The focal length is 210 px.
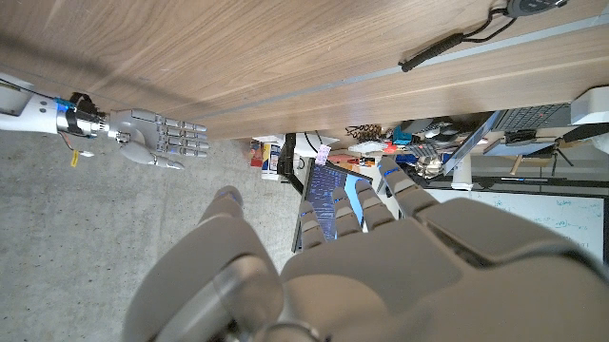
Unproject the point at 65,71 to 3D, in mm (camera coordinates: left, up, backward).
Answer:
(569, 239, -499)

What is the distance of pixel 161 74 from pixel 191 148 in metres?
0.18

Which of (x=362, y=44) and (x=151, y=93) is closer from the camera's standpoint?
(x=362, y=44)

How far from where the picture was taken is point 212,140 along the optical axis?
1110 mm

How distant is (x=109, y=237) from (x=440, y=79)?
116.2cm

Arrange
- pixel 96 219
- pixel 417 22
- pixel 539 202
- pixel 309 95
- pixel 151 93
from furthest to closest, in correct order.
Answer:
pixel 539 202
pixel 96 219
pixel 151 93
pixel 309 95
pixel 417 22

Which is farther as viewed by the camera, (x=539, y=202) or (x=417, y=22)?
(x=539, y=202)

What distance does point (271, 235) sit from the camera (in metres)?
1.62

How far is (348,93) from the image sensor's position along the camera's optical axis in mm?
485

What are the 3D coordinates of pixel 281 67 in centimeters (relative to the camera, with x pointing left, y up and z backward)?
(4.7, 20.3, -40.8)

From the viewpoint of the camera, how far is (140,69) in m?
0.46

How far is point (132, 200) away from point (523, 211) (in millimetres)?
2395

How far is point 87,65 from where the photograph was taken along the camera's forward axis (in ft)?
1.51

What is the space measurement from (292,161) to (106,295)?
89.5cm

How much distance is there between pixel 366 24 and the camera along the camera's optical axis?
0.29 m

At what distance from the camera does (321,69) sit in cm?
40.3

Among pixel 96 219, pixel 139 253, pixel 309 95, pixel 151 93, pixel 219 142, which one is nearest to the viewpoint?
pixel 309 95

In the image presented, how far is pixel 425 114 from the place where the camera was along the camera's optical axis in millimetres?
564

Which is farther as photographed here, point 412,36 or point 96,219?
point 96,219

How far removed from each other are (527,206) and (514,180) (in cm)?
19.0

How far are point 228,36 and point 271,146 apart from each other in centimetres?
92.2

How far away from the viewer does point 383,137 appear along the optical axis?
937 mm

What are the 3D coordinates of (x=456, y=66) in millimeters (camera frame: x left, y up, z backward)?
(-259, 181, -362)
